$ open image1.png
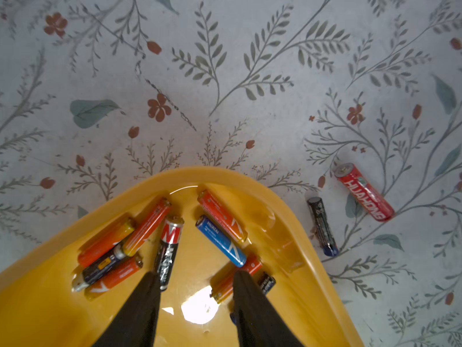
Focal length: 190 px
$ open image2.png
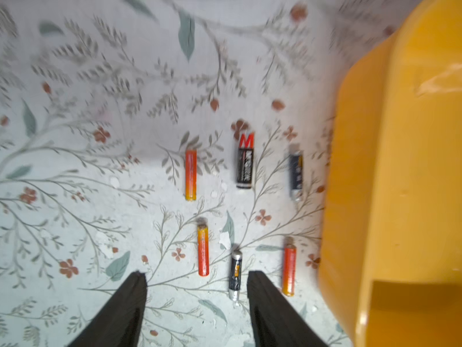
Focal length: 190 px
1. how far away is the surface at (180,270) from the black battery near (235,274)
5.2cm
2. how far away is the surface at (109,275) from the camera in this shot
17.4cm
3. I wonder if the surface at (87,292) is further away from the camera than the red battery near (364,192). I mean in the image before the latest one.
no
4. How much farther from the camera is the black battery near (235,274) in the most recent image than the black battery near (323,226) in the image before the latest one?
2.8cm
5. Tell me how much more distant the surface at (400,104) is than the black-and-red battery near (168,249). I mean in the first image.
2.9cm
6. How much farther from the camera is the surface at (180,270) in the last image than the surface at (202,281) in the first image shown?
3.8cm
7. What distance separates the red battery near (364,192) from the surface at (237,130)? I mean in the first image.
10.4cm
